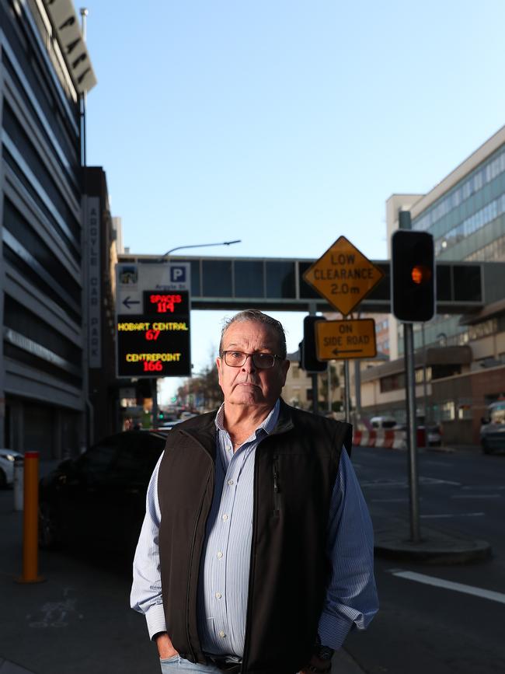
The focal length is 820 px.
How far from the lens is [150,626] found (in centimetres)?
268

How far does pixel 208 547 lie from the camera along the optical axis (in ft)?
8.39

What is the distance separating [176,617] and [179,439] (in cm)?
57

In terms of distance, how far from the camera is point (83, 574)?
842 centimetres

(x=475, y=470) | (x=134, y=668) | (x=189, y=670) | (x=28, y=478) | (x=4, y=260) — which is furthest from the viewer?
(x=4, y=260)

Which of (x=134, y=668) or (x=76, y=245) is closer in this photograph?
(x=134, y=668)

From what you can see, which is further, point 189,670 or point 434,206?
point 434,206

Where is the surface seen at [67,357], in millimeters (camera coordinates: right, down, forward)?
(-10992, 1198, 48906)

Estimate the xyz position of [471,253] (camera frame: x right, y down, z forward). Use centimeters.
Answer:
(1739, -665, 6531)

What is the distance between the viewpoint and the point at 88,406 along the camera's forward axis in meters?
55.3

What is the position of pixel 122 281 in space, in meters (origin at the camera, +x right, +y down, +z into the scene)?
(-2.43, -1.03, 15.38)

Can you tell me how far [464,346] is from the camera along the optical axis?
6606 cm

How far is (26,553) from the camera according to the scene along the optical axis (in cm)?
790

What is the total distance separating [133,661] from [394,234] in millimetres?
5777

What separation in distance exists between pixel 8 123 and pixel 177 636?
34937 mm

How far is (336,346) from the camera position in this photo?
1069cm

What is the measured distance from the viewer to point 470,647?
5512mm

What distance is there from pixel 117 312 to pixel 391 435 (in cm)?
3010

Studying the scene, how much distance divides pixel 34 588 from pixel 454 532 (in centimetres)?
538

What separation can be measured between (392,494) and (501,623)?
1088 cm

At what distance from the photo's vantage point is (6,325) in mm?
33438

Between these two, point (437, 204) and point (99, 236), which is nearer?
point (99, 236)

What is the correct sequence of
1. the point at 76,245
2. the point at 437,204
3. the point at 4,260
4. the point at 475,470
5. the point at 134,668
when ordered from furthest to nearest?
the point at 437,204
the point at 76,245
the point at 4,260
the point at 475,470
the point at 134,668
